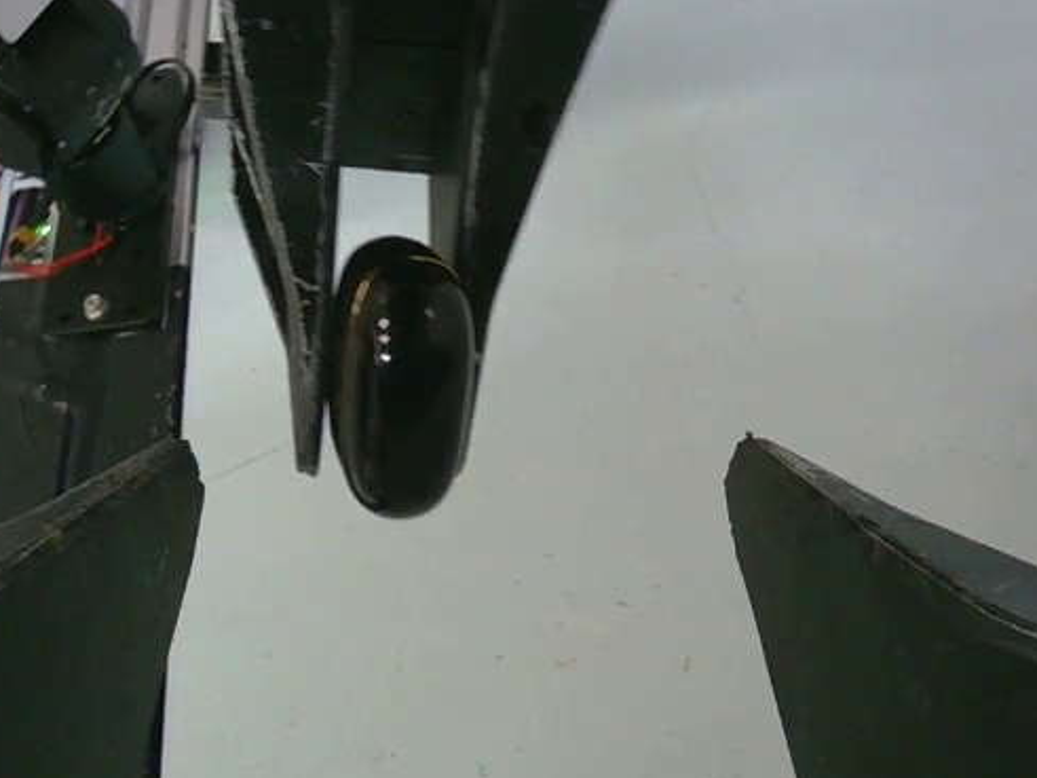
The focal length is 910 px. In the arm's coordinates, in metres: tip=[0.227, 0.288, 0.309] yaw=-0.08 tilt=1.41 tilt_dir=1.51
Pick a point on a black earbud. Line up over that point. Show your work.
Black earbud: at (404, 328)
Where the gripper would land: (518, 723)
Offset right in the picture: about -0.011 m
Offset up in the picture: about 0.026 m
Picture right, in the arm's axes = (cos(yaw), sin(yaw)) = (cos(-0.08), sin(-0.08)) = (0.997, -0.080)
Picture up, in the arm's axes = (-sin(yaw), cos(yaw)) = (0.080, 0.997)
Move = offset right * picture right + offset up * picture up = -0.011 * (0.997, -0.080) + 0.026 * (0.080, 0.997) = (-0.009, 0.027) m
New position = tip + move = (0.227, 0.288) + (-0.009, 0.027) = (0.218, 0.315) m
Length of the move = sqrt((-0.009)^2 + 0.027^2) = 0.028 m
Lined up already (within 0.02 m)? 0.028 >= 0.02, so no
